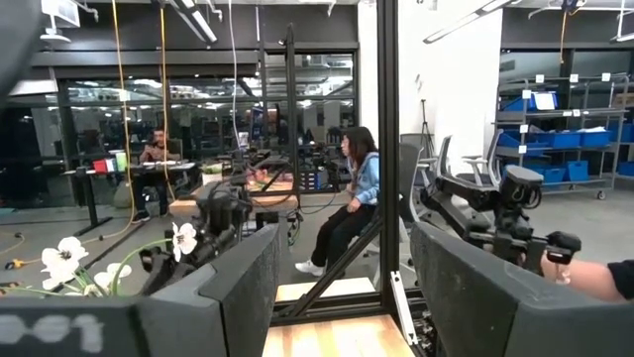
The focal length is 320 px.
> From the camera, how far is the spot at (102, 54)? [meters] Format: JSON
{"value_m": 4.240}
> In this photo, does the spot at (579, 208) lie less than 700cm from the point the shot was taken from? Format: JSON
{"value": true}
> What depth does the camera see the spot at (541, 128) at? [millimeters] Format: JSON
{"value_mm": 4711}
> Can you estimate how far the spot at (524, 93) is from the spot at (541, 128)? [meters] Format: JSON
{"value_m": 0.632}
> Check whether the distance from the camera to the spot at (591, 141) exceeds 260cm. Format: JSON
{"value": true}
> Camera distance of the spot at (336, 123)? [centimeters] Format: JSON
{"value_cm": 465.7}
